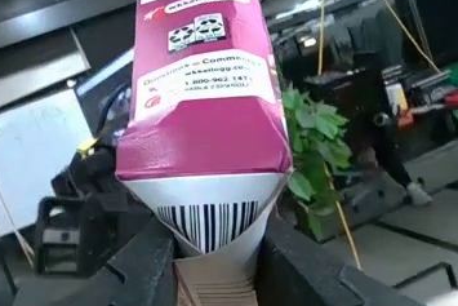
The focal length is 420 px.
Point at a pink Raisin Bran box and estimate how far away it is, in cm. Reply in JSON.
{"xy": [204, 158], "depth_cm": 8.6}
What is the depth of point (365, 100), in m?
2.35
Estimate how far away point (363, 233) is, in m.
3.10
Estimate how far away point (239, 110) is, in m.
0.09
